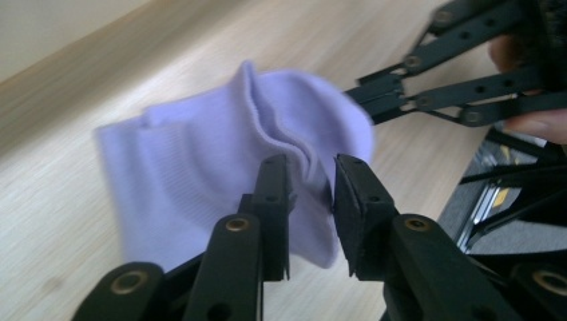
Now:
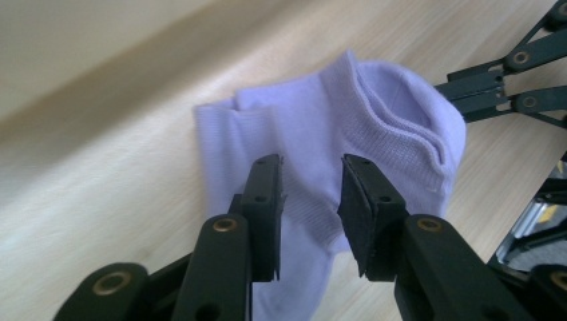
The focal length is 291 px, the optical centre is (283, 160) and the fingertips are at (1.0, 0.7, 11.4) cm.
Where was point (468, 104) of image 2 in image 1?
[376, 107]
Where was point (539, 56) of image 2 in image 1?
[428, 59]
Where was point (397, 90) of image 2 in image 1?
[307, 96]
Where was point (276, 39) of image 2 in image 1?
[187, 54]
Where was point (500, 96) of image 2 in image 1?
[402, 98]
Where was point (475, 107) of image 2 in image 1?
[382, 109]
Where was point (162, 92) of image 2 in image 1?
[65, 115]
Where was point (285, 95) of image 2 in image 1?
[196, 109]
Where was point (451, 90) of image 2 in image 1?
[359, 94]
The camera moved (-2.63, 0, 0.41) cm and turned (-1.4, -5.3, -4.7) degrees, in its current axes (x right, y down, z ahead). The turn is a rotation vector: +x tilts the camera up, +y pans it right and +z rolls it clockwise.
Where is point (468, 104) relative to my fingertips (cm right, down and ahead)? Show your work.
Match in image 1: (376, 107)
Lens distortion: small
Without the rotation = (376, 107) rotated by (1.4, 5.3, 4.7) degrees = (412, 107)
Disparity in x = 412 − 468 = -56 px
Pixels from centre = 412 − 283 = 129 px
Depth = (focal length × move right − pixels from centre × move ahead) ÷ disparity = (291 × (-2.63) − 129 × 0.41) ÷ (-56) = (-765.33 − 52.89) ÷ (-56) = -818.22 ÷ (-56) = 14.6 cm
Right of the camera = (x − centre x) × depth ÷ focal length = (468 − 283) × 14.6 ÷ 291 = 9.3 cm
Down from the camera = (y − centre y) × depth ÷ focal length = (104 − 160) × 14.6 ÷ 291 = -2.8 cm
Offset = (right, down, depth) − fingertips = (9.3, -2.8, 14.6) − (1.0, 0.7, 11.4) = (8.3, -3.5, 3.2) cm
Would the fingertips close on that exact spot? no
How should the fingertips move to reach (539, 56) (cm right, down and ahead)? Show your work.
Match in image 1: (428, 59)
Lens distortion: small
Without the rotation = (428, 59) rotated by (1.4, 5.3, 4.7) degrees = (474, 59)
Disparity in x = 474 − 539 = -65 px
Pixels from centre = 474 − 283 = 191 px
Depth = (focal length × move right − pixels from centre × move ahead) ÷ disparity = (291 × (-2.63) − 191 × 0.41) ÷ (-65) = (-765.33 − 78.31) ÷ (-65) = -843.64 ÷ (-65) = 13.0 cm
Right of the camera = (x − centre x) × depth ÷ focal length = (539 − 283) × 13.0 ÷ 291 = 11.4 cm
Down from the camera = (y − centre y) × depth ÷ focal length = (56 − 160) × 13.0 ÷ 291 = -4.6 cm
Offset = (right, down, depth) − fingertips = (11.4, -4.6, 13.0) − (1.0, 0.7, 11.4) = (10.4, -5.3, 1.6) cm
Would the fingertips close on that exact spot? no
